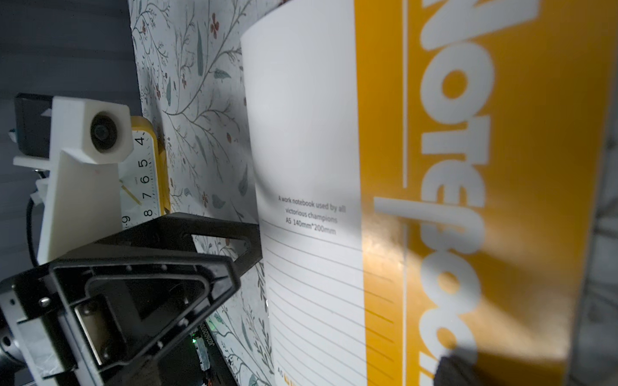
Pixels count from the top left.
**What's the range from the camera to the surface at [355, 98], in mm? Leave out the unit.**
108

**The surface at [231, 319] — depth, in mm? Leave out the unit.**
271

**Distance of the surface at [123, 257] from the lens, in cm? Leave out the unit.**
13.3

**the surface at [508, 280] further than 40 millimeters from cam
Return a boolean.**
true

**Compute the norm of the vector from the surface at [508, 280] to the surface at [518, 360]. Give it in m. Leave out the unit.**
0.021

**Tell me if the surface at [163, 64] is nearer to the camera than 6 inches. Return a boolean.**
false

